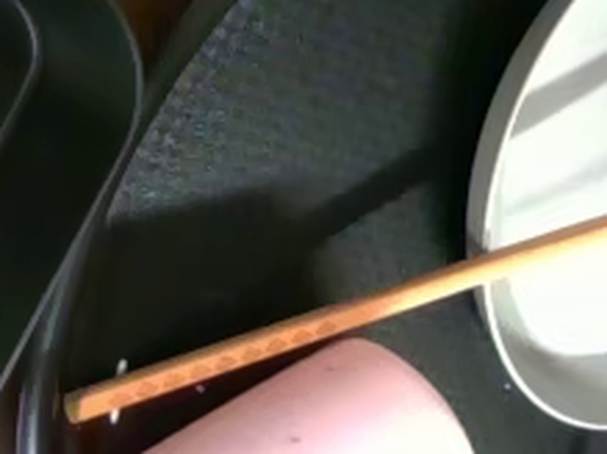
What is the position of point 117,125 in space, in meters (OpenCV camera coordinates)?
(-0.036, -0.019, 0.175)

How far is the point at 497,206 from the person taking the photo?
0.275 meters

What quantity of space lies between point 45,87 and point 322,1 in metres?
0.074

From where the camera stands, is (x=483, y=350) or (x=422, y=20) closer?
(x=422, y=20)

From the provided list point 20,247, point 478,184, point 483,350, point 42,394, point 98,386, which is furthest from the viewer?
point 483,350

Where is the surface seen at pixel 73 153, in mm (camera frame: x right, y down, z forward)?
(-47, -15, 185)

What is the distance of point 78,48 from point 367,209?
0.103 m

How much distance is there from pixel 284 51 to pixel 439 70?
50mm

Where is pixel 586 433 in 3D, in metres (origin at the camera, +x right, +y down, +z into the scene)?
(0.110, 0.081, 0.347)

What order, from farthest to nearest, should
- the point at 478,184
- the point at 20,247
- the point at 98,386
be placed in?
the point at 478,184, the point at 98,386, the point at 20,247

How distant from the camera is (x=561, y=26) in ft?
0.807

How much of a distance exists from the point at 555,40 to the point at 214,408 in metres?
0.139

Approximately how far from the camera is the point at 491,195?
0.260 metres

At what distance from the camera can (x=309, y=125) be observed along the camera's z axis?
24.0 cm

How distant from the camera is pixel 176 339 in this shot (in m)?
0.241

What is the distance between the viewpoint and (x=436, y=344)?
29.1cm

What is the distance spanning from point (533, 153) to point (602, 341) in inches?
3.58

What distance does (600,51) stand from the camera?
27.9 centimetres

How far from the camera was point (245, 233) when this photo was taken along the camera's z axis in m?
0.242

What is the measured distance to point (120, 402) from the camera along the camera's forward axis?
230mm

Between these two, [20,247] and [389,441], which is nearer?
[20,247]

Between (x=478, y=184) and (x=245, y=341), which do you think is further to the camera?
(x=478, y=184)
